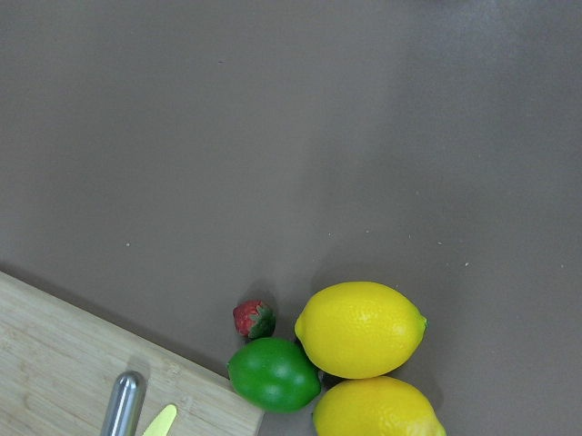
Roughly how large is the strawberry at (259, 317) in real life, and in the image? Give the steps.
Physical span ≈ 3.3 cm
Endpoints: (234, 324), (275, 314)
Apparent span = √((275 − 234)² + (324 − 314)²) = 42 px
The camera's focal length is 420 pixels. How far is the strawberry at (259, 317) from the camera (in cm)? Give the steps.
Distance = focal length × physical span ÷ apparent span = 420 × 3.3 ÷ 42 = 33.0 cm
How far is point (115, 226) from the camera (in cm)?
40.0
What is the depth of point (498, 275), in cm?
31.2
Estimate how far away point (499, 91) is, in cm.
31.8
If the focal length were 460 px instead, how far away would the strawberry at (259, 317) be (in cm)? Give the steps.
Distance = focal length × physical span ÷ apparent span = 460 × 3.3 ÷ 42 = 36.1 cm
